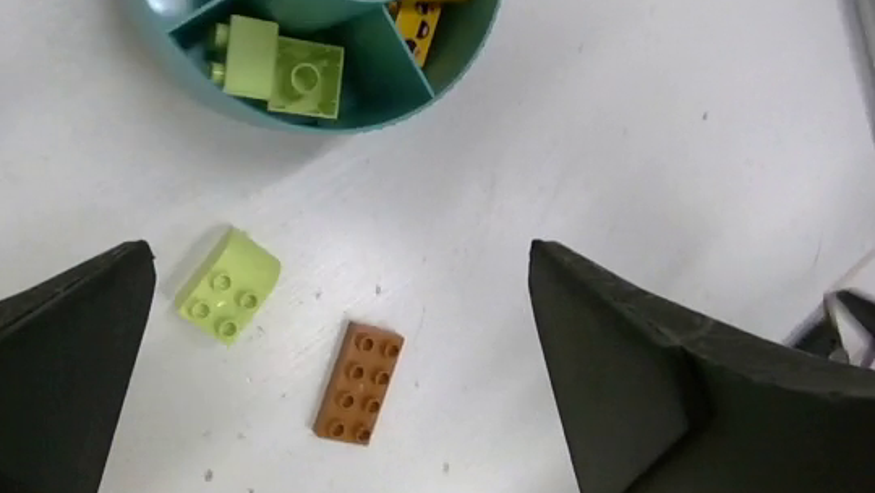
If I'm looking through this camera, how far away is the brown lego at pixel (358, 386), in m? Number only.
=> 0.346
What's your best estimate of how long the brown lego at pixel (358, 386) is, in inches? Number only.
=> 2.5
